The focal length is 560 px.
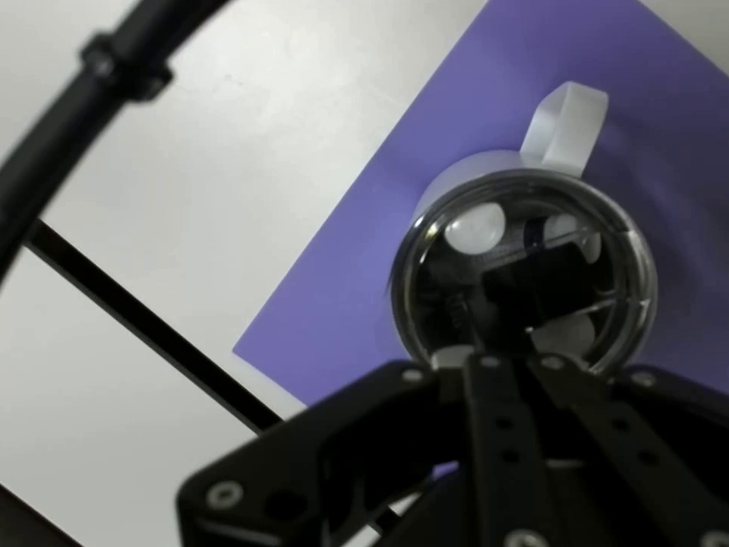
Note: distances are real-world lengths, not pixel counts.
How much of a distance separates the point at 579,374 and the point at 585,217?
73 mm

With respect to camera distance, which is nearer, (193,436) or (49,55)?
(49,55)

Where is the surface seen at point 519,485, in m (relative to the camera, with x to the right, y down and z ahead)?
(0.022, 0.031, 0.080)

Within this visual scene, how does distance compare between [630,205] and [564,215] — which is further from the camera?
[630,205]

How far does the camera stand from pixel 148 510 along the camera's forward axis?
362mm

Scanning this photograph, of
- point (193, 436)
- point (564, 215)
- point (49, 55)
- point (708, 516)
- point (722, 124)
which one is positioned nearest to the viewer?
point (708, 516)

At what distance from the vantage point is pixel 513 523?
72mm

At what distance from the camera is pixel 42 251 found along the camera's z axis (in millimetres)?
325

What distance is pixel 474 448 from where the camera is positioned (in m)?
0.090

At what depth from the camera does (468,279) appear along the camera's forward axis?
0.196 m

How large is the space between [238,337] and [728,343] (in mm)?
257

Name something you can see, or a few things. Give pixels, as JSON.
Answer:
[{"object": "black cable", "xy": [38, 160]}]

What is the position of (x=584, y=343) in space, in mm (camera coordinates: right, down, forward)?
(77, 25, 192)

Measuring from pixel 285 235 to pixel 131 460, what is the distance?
0.180 meters

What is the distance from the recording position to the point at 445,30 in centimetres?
25.4

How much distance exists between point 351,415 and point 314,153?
19.6 centimetres

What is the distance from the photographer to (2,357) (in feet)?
1.135

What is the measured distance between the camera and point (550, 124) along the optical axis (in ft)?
0.680
